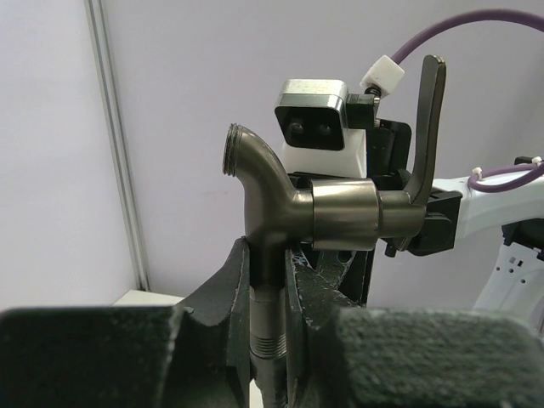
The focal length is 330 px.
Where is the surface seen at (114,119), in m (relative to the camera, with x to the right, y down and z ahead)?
(-0.393, -0.221, 0.815)

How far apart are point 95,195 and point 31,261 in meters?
0.20

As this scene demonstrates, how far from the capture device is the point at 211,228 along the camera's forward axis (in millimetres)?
869

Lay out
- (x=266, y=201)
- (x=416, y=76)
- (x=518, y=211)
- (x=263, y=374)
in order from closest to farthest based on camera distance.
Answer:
(x=266, y=201)
(x=263, y=374)
(x=518, y=211)
(x=416, y=76)

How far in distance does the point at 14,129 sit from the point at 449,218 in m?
0.71

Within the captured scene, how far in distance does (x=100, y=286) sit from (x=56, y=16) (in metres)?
0.60

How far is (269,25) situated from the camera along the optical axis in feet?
2.21

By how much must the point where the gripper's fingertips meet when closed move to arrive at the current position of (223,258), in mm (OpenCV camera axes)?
(-134, 114, 740)

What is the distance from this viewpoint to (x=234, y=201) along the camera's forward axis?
0.82m

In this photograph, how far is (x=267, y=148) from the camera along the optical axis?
12.8 cm

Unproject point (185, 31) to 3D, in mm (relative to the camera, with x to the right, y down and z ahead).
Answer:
(-192, -388, 720)

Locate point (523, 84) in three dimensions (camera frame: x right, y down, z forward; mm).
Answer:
(452, -226, 598)

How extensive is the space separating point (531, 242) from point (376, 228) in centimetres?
42.0

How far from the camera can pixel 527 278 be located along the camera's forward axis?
0.42 m

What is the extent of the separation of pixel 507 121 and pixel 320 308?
720 mm

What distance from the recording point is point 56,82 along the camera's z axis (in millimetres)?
667

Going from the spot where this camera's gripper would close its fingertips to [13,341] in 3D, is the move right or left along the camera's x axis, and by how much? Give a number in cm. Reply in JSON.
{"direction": "left", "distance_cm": 2.5}

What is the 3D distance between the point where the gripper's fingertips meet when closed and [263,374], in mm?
62

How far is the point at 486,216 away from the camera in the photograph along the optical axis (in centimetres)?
33.8

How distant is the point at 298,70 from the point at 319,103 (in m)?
0.54

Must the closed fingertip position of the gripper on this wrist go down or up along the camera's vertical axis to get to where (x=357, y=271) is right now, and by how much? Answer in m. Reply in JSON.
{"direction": "down", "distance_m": 0.021}

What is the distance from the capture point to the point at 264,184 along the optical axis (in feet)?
0.41

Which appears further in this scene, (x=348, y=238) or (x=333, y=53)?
(x=333, y=53)

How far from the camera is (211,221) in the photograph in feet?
2.83

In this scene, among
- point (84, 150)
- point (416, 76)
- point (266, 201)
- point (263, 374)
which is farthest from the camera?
point (84, 150)

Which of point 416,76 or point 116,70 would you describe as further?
point 116,70

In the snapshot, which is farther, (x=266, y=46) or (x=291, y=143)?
(x=266, y=46)
